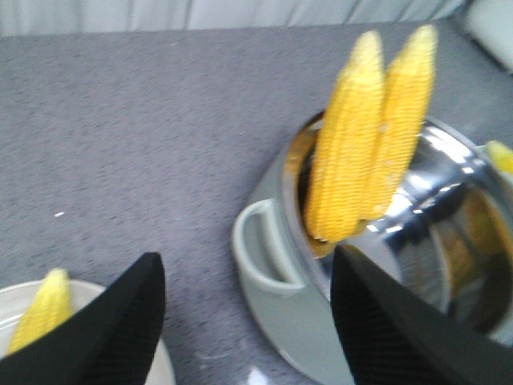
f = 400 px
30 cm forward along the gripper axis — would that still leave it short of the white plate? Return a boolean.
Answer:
false
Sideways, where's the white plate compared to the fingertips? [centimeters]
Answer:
left: 17.9 cm
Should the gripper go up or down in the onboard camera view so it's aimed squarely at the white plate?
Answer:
down
